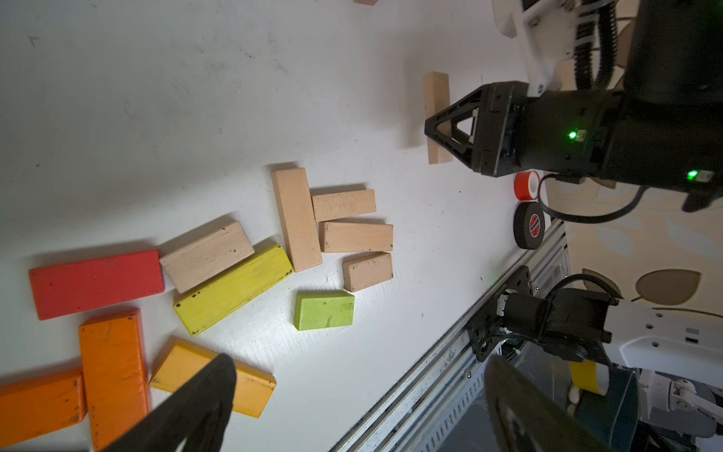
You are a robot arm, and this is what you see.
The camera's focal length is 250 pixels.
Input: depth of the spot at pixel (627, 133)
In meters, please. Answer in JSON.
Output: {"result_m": 0.171}
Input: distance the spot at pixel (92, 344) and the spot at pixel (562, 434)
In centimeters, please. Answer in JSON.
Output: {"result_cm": 24.4}
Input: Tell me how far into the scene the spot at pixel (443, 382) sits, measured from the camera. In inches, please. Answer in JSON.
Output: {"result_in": 14.4}
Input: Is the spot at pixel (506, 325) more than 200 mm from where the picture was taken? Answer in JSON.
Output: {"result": true}
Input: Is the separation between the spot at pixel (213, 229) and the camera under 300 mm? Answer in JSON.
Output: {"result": true}
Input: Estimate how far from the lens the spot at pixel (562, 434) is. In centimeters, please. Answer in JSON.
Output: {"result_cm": 6.0}
